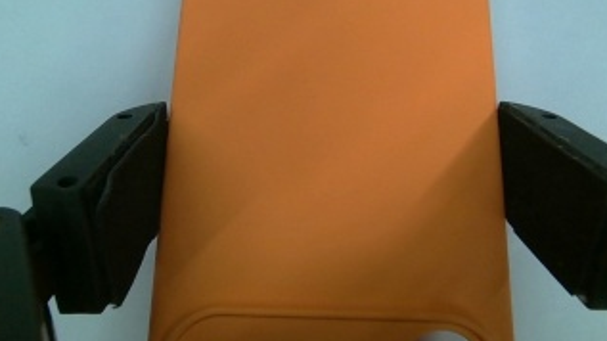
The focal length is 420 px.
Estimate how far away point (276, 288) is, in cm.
7.8
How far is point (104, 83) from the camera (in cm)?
11.8
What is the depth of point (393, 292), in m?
0.079
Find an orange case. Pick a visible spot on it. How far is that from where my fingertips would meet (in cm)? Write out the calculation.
Where the fingertips would meet: at (341, 134), depth: about 11.2 cm
Orange case: at (334, 246), depth: about 8.0 cm
Forward = object depth - fingertip depth = 8.0 - 11.2 = -3.2 cm
Right of the fingertips: about -0.4 cm
Down from the fingertips: about 2.1 cm
Straight-line distance = sqrt(forward^2 + right^2 + down^2) = sqrt((-3.2)^2 + (-0.4)^2 + 2.1^2) = 3.8 cm
